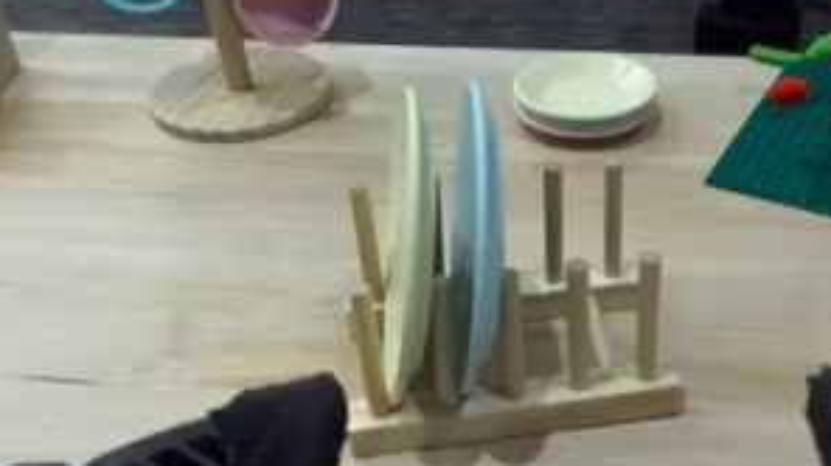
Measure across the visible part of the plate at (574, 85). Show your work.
Physical size ≈ 7.8 cm
Edge pixels: (515, 88), (655, 88)
Apparent size = 655 - 515 = 140 px
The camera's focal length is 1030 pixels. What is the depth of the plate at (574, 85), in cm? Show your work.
Distance from the camera = focal length × physical size / apparent size = 1030 × 7.8 / 140 = 57.4 cm
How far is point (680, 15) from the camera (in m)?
2.77
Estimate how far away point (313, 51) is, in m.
0.64
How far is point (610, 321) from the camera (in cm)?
44.3
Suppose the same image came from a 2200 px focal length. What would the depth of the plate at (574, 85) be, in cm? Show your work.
Distance from the camera = focal length × physical size / apparent size = 2200 × 7.8 / 140 = 122.6 cm
